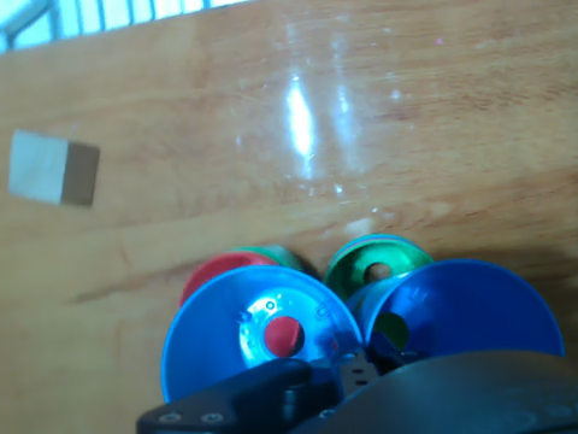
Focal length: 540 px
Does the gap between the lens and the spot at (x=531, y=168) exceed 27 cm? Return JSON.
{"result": true}
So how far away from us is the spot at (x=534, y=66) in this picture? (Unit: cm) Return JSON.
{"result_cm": 42}
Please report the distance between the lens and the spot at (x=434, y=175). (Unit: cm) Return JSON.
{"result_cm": 44}
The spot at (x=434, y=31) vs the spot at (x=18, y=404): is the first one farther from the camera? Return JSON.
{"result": false}
